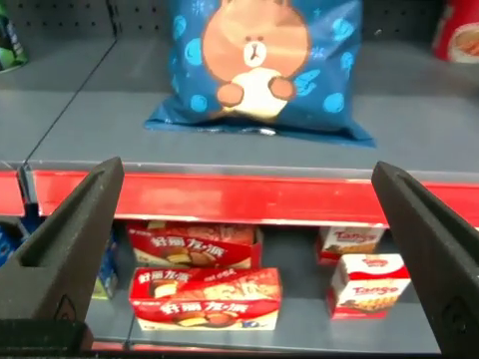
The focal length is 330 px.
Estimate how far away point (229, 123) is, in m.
0.311
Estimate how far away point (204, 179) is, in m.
0.271
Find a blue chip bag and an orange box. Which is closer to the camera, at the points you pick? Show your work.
Blue chip bag: pixel (264, 51), depth ≈ 26.1 cm
Orange box: pixel (201, 298), depth ≈ 51.4 cm
Depths: 26.1 < 51.4
Answer: blue chip bag
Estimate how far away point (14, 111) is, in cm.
34.4
